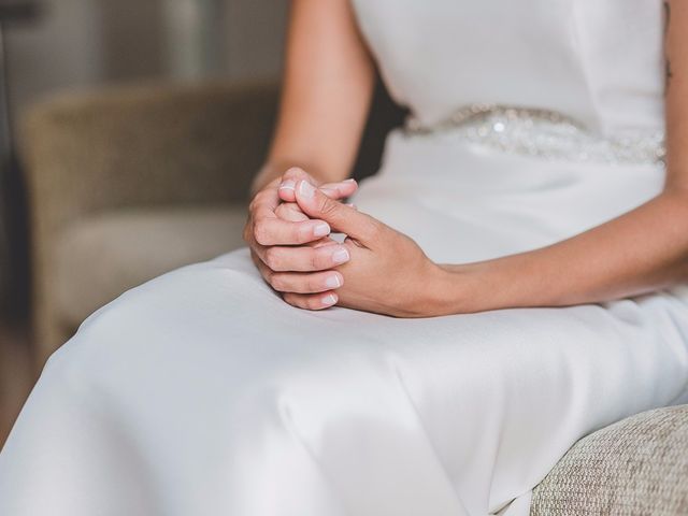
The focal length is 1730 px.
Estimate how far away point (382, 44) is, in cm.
148.6
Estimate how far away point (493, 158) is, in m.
1.43
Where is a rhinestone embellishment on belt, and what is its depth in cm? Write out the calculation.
Location: (544, 134)
Edge pixels: (409, 119), (664, 152)
Span in the image = √((664 − 409)² + (152 − 119)²) = 257 px
Real span ≈ 21.0 cm
Depth = focal length × real span / span in the image = 1730 × 21.0 / 257 = 141.4 cm
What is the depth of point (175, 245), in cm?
194.6
